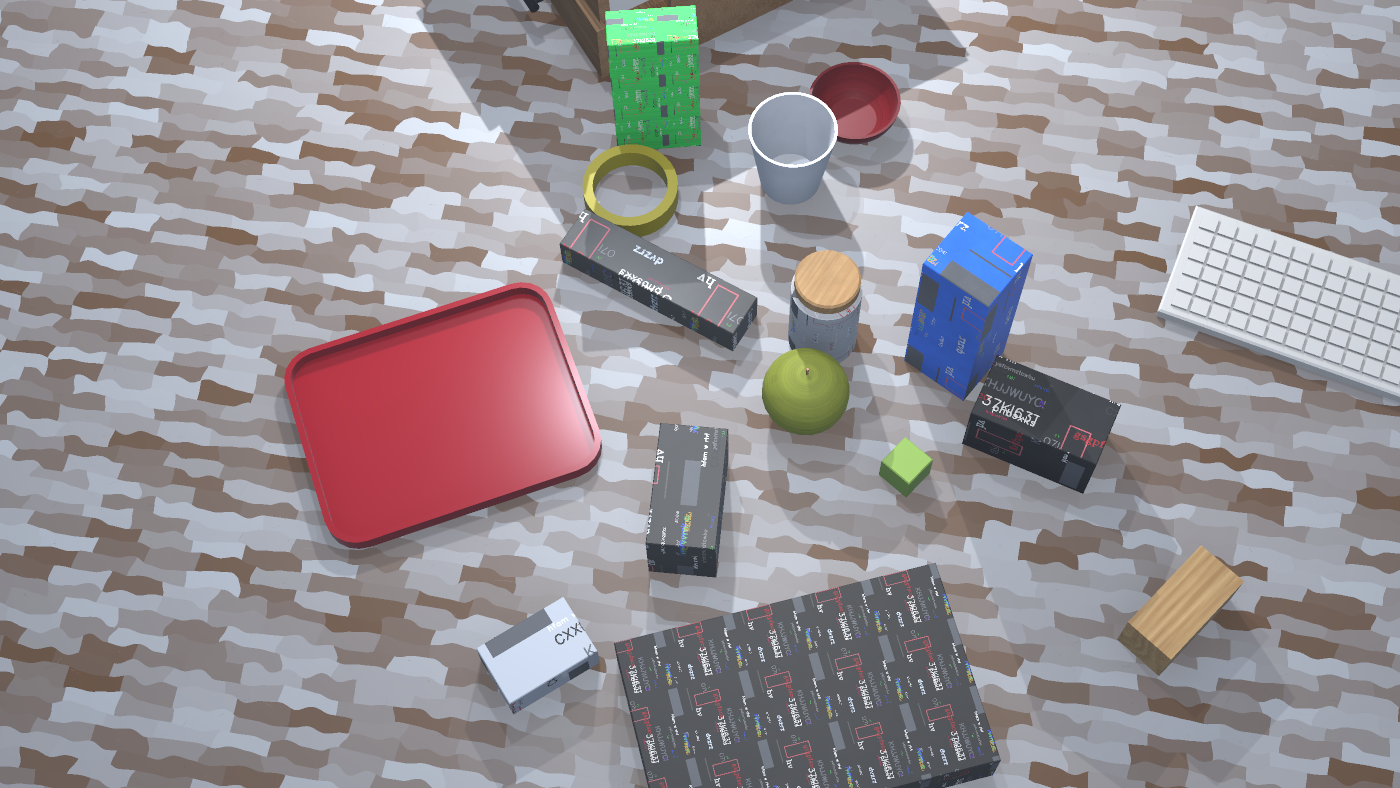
<question>Find the distance between the box at 655,76 and the block at 1179,610.</question>
<answer>0.70 meters</answer>
<question>What's the camera depth reading for point 1170,1?</question>
<answer>1.96 meters</answer>
<question>Is the block at 1179,610 nearer the camera than point 1375,29, or is it the reverse?</question>
<answer>the block at 1179,610</answer>
